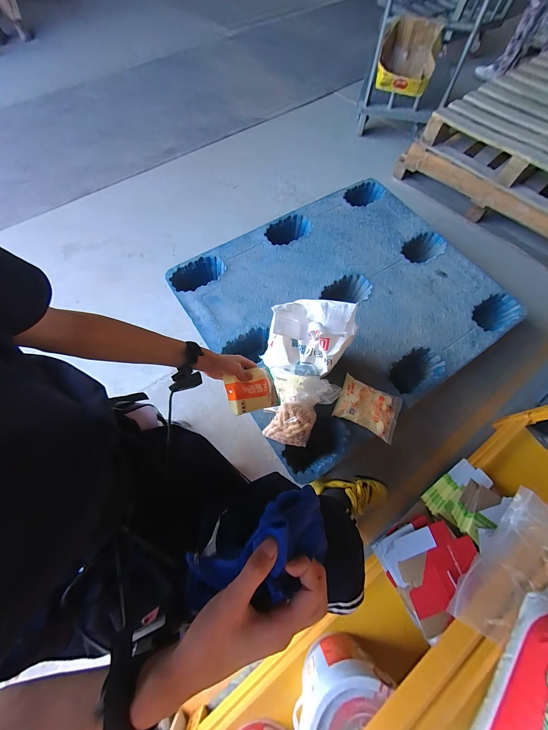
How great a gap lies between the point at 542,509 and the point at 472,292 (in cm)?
96.5

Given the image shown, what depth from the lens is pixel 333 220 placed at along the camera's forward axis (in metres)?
1.281

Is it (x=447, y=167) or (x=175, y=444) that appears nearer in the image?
(x=175, y=444)

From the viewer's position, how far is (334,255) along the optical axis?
1.205m

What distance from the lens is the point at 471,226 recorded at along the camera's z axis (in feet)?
5.778

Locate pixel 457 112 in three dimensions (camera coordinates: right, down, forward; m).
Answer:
(1.011, -1.393, 1.437)

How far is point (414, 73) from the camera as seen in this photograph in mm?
1609

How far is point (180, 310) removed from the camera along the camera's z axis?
1.496m

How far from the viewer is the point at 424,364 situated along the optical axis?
3.546ft

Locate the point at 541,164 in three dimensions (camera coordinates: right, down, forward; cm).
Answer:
(134.6, -101.0, 131.2)

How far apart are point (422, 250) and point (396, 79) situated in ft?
3.695

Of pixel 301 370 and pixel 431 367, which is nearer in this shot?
pixel 301 370

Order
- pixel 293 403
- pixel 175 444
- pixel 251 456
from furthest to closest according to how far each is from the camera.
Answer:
1. pixel 251 456
2. pixel 293 403
3. pixel 175 444

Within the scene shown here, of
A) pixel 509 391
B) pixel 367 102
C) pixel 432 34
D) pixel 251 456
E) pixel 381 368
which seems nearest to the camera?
pixel 381 368

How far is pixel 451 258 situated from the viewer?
1.225m

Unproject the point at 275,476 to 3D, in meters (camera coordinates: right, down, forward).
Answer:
(0.003, 0.201, 0.469)

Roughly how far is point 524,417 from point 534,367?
2.162 ft

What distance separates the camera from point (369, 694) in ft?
1.816

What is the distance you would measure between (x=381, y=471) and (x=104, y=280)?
6.123 feet

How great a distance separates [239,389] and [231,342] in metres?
0.420

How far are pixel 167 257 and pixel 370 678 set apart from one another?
1911mm

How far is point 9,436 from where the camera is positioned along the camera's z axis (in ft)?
0.873

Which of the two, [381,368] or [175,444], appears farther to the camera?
[381,368]
